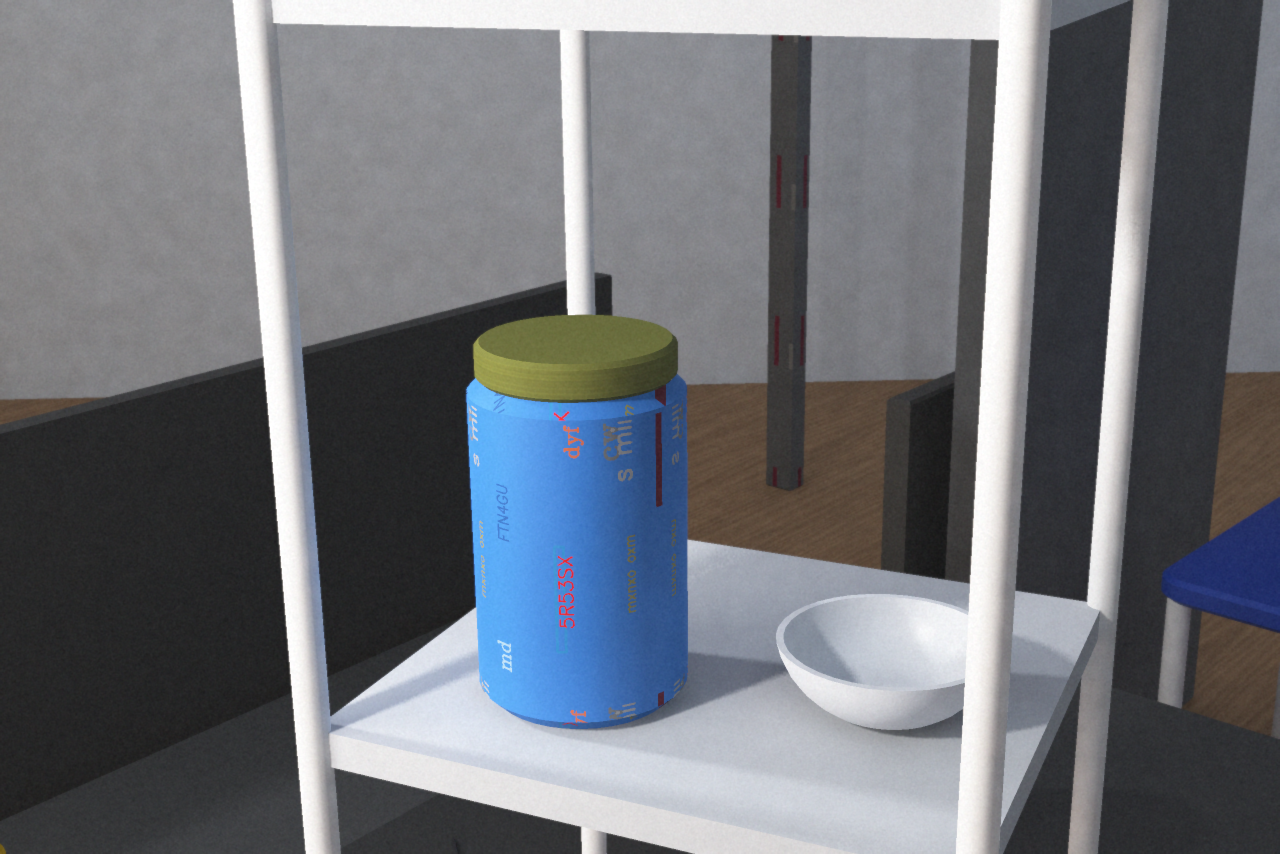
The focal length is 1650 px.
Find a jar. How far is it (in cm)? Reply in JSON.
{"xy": [579, 518], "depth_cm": 61.8}
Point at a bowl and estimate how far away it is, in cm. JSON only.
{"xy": [879, 657], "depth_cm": 69.2}
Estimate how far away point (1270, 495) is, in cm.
349.8
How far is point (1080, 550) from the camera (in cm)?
218.0
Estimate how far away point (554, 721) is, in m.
0.645
